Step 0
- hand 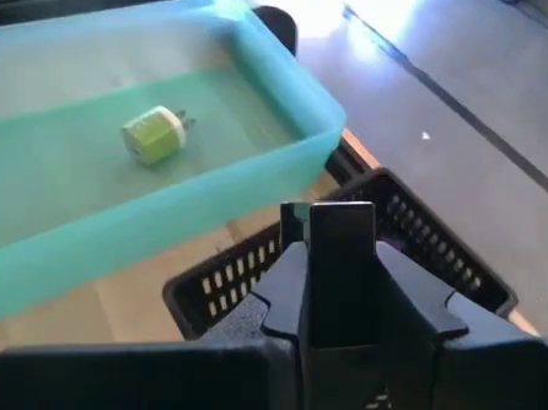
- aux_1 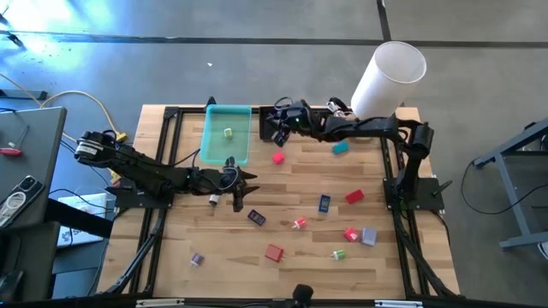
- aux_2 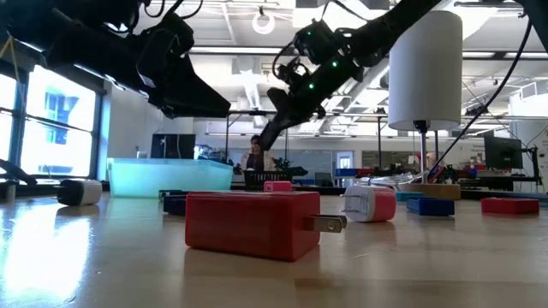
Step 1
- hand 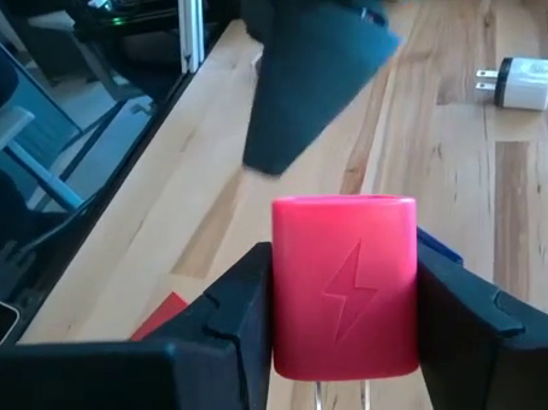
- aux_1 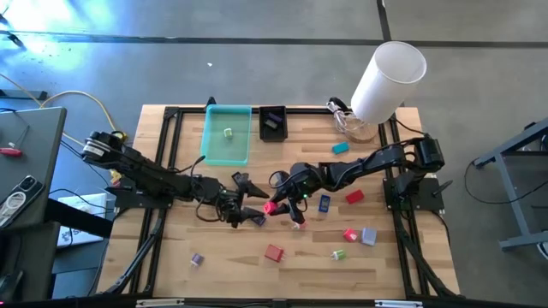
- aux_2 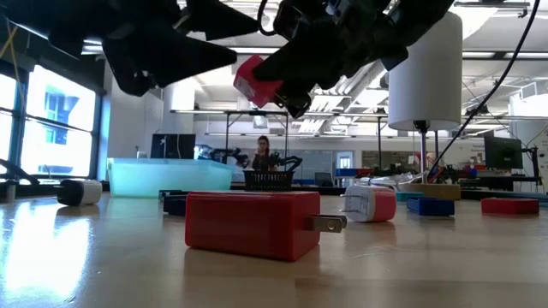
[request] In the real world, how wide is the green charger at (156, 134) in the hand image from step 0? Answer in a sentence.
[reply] It's about 0.04 m across.
